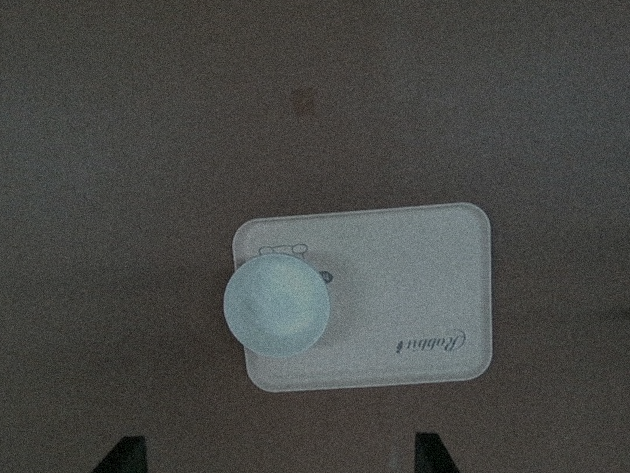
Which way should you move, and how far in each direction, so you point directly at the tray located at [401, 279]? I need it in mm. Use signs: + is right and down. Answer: (+119, -18)
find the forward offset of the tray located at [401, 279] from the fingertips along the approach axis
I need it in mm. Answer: 388
